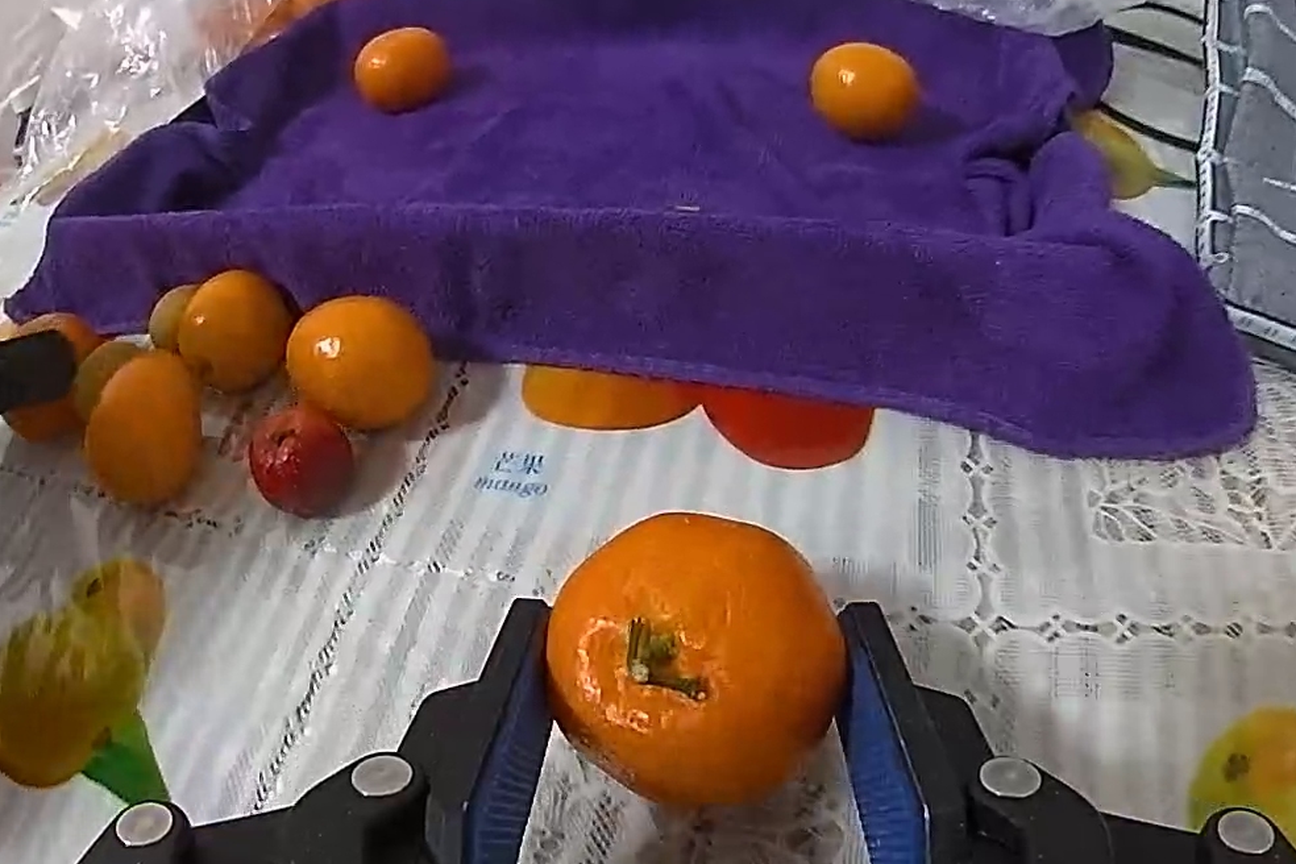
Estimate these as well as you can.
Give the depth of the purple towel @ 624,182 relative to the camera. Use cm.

I'd estimate 24.3 cm.

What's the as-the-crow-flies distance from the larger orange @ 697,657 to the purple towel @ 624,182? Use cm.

~17.9 cm

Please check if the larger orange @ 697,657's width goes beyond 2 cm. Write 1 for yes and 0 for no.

1

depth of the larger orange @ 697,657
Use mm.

Estimated at 98 mm.

